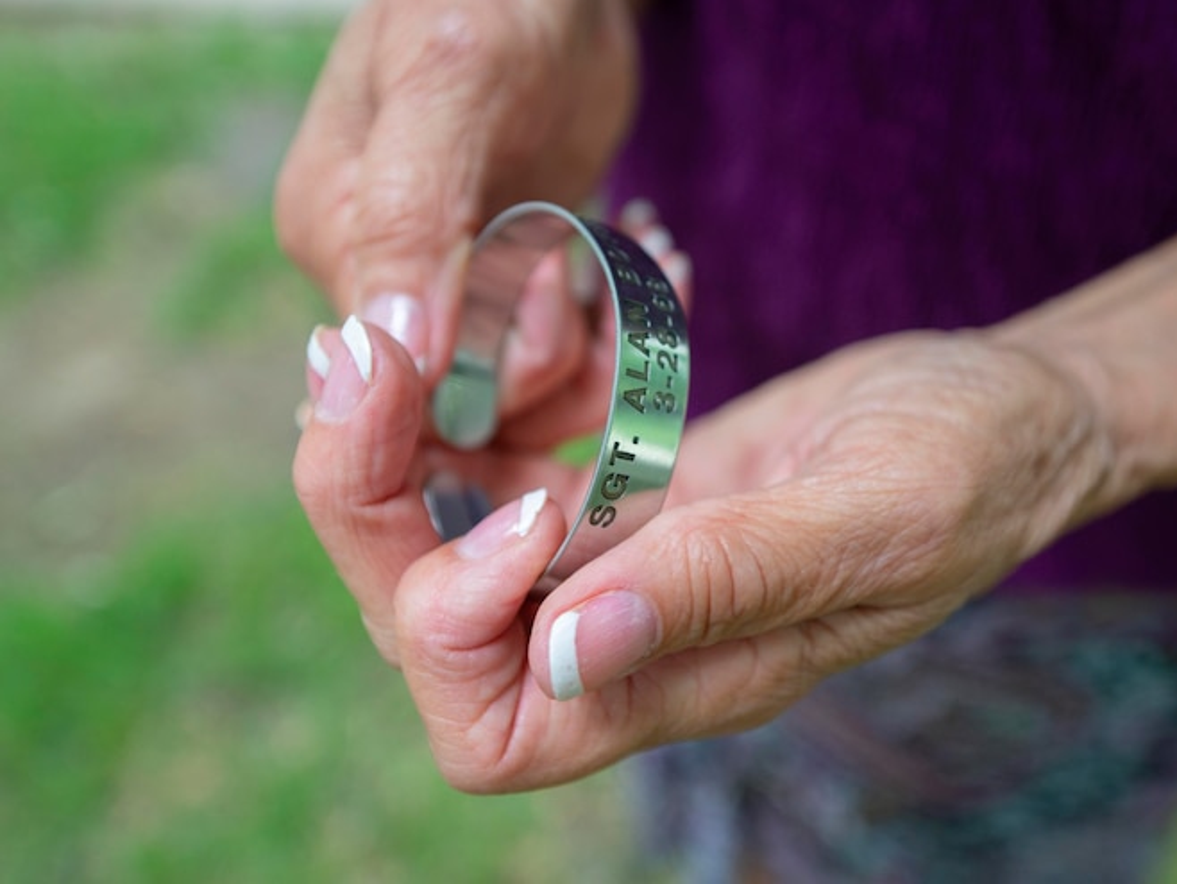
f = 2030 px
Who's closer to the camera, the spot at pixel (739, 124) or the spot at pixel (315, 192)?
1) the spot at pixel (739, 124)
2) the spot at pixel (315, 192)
2
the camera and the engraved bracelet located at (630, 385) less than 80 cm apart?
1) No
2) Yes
2
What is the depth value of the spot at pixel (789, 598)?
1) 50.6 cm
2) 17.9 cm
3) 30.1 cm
3
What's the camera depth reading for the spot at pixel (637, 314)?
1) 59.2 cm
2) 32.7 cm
2
